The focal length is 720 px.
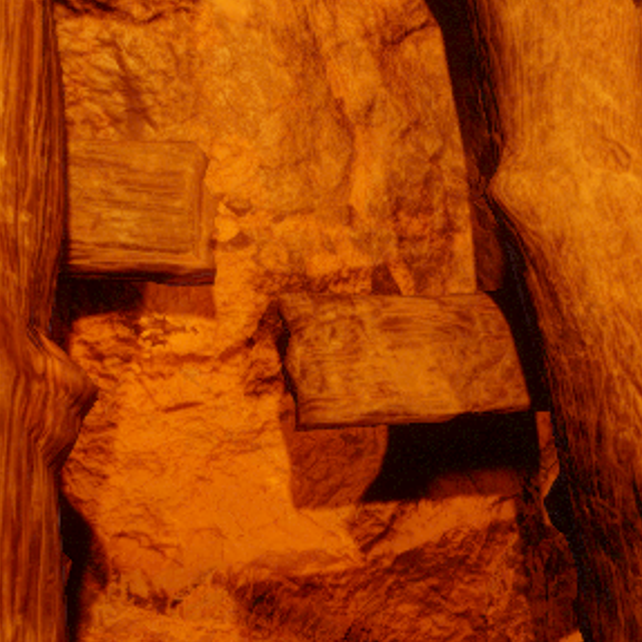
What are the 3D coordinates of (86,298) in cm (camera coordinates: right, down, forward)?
(-41, -3, 135)

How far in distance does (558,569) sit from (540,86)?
1094mm

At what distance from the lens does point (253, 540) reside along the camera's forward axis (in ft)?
4.67

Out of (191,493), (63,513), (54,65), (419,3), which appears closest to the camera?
(54,65)

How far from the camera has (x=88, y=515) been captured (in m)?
1.33

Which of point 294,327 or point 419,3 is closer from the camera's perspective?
point 294,327

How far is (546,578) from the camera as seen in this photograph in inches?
63.9

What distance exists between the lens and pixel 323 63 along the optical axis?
5.31ft

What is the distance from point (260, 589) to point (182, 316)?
0.56 meters

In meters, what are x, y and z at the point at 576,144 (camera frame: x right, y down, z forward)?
(0.45, -0.30, 1.26)

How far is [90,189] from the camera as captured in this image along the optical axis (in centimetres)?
129

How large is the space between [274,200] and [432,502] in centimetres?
72

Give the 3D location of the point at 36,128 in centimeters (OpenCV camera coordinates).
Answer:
(-39, -26, 112)

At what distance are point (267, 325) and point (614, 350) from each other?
2.19ft

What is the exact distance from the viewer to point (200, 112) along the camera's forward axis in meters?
1.40

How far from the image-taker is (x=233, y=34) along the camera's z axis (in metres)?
1.45

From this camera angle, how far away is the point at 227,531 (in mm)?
1414

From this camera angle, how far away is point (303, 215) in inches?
58.1

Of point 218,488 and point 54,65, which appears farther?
point 218,488

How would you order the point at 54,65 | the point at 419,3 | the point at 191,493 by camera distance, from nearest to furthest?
the point at 54,65
the point at 191,493
the point at 419,3

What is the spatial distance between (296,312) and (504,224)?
41 centimetres

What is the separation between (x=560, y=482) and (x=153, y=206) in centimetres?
88
